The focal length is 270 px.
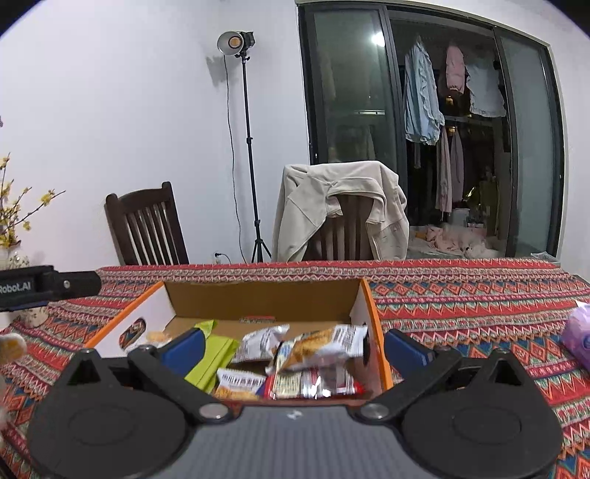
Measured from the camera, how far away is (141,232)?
37.02 inches

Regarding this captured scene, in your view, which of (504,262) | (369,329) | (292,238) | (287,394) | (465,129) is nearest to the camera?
(287,394)

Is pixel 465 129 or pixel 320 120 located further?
pixel 465 129

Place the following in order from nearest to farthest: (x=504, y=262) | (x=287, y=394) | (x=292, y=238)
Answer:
(x=287, y=394)
(x=504, y=262)
(x=292, y=238)

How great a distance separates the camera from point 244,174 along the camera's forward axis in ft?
5.648

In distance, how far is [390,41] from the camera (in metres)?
1.405

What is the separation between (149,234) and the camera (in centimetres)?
99.3

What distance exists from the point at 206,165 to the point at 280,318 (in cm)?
132.0

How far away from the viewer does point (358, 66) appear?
158.1cm

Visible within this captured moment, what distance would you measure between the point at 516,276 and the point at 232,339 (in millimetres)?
599

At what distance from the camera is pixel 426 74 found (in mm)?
1825

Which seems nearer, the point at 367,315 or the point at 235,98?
the point at 367,315

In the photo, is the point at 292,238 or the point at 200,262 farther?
the point at 200,262

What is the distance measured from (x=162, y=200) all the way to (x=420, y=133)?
2.160m

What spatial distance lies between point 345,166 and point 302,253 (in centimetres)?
41.2

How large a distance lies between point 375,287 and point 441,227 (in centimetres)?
313.1

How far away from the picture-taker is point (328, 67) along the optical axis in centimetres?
160.3

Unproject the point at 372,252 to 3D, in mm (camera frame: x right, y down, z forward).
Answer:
(328, -56, 1147)

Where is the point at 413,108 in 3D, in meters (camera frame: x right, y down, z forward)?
(1.070, -1.436, 2.023)

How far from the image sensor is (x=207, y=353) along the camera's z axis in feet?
0.993

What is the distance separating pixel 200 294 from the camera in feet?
1.381

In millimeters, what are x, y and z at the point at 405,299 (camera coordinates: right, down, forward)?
(191, 58, 447)

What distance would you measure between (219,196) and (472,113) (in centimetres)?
286.7
